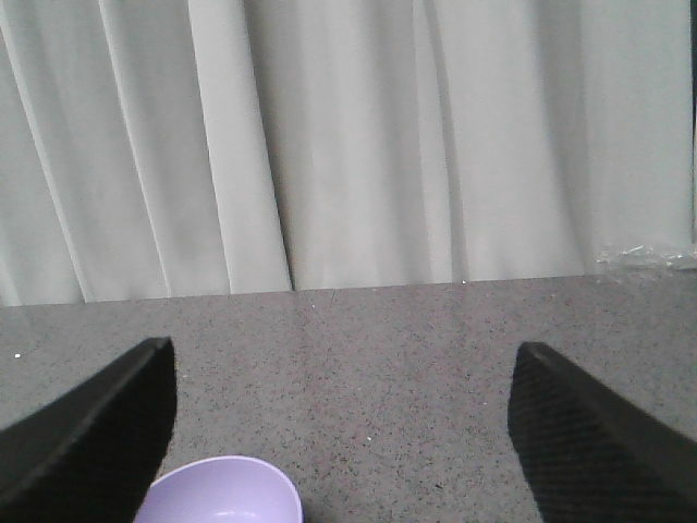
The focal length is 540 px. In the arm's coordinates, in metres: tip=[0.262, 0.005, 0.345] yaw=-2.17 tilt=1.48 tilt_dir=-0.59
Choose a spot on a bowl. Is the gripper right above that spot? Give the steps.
Bowl: pixel (225, 489)
Going straight down, the gripper lands: below the image
Gap right in the image ≈ -0.124 m
Gap up in the image ≈ 0.200 m
Image right, in the arm's axes = (cos(yaw), sin(yaw)) = (cos(-2.17), sin(-2.17)) = (-0.564, -0.826)
Image up, in the arm's axes = (-sin(yaw), cos(yaw)) = (0.826, -0.564)
Move = gap right * image right + gap up * image up = -0.124 * (-0.564, -0.826) + 0.200 * (0.826, -0.564) = (0.235, -0.010) m
New position = tip + move = (0.262, 0.005) + (0.235, -0.010) = (0.497, -0.005) m
Distance to move = sqrt(0.235^2 + (-0.010)^2) = 0.235 m
Lined up (within 0.02 m)? 0.235 >= 0.02, so no
